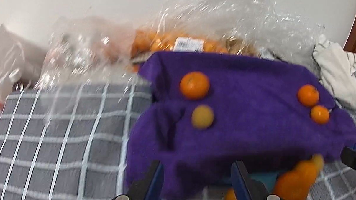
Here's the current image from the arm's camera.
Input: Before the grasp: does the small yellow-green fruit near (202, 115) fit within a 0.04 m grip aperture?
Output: Yes
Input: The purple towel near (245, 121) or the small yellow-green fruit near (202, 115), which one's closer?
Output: small yellow-green fruit
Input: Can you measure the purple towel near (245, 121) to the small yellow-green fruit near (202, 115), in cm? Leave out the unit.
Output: 6.8
